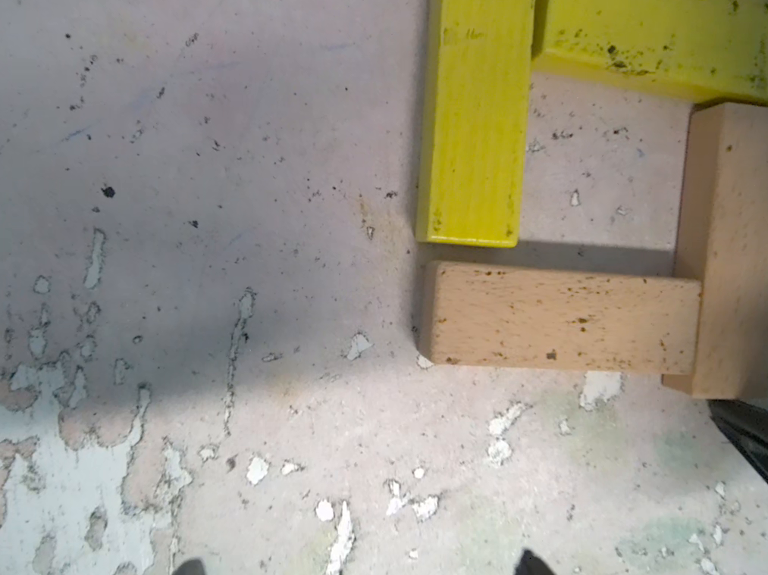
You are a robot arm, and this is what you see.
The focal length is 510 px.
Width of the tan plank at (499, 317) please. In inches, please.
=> I'd put it at 1.1 inches.
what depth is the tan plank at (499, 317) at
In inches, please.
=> Approximately 6.1 inches.
